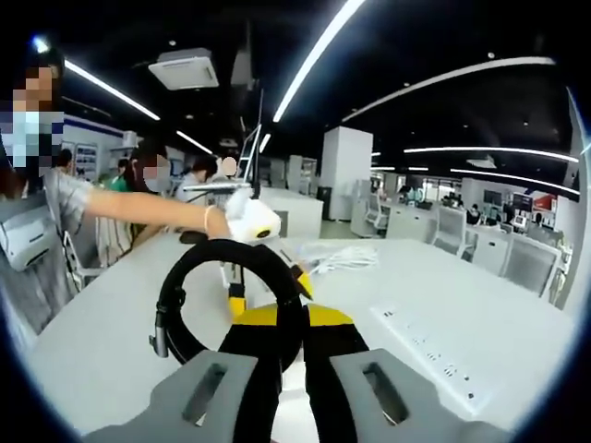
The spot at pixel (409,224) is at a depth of 2.33 m.
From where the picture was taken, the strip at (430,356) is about 0.18 m away.
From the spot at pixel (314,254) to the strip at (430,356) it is 0.38 m.
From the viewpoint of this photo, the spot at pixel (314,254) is 0.51 m away.
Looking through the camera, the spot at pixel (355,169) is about 4.51 m away.
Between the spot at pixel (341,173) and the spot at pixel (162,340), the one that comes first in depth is the spot at pixel (162,340).
